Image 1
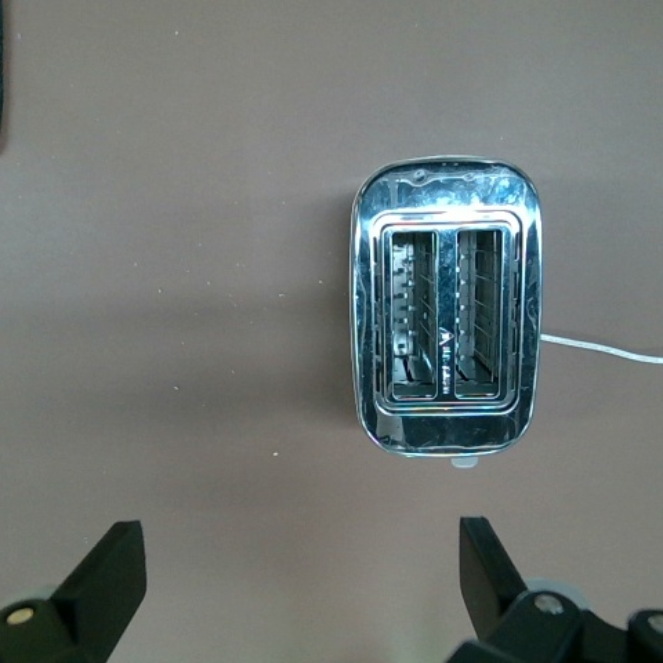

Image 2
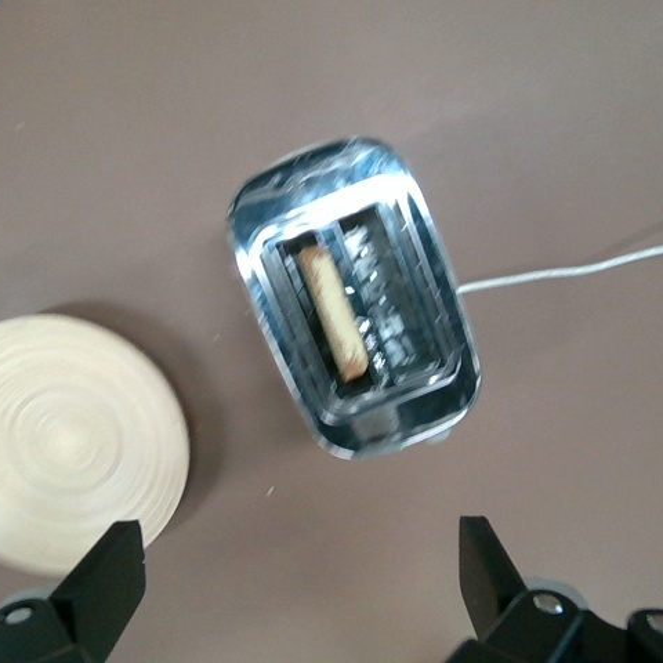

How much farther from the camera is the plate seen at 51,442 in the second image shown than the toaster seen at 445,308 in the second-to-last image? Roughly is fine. 17 centimetres
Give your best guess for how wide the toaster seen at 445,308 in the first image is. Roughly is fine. 15 centimetres
